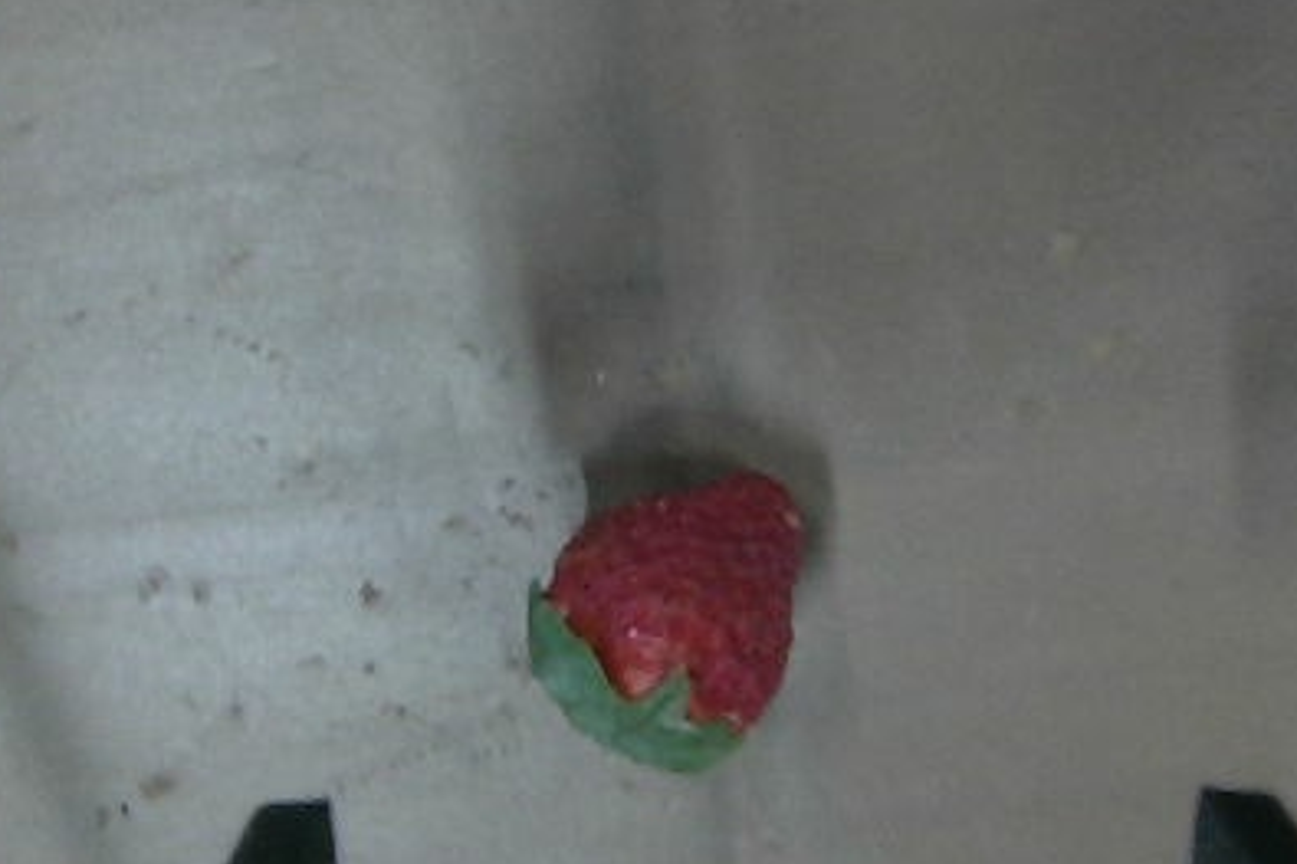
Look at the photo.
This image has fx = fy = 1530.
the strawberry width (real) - 3 cm.
